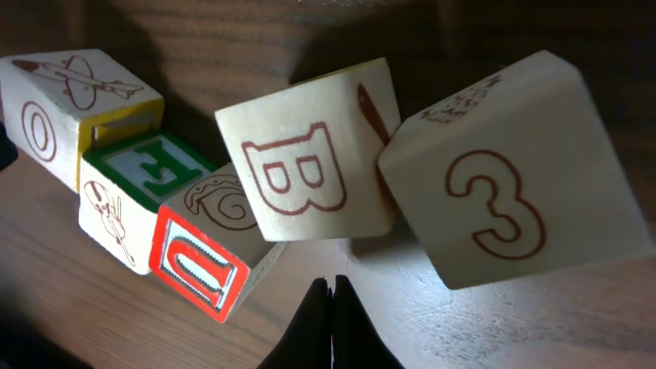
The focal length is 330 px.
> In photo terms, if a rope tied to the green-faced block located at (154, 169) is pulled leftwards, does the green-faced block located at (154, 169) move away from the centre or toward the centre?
away from the centre
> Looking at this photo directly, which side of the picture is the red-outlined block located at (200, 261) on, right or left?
left
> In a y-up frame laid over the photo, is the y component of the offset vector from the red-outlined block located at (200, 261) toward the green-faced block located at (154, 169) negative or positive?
positive
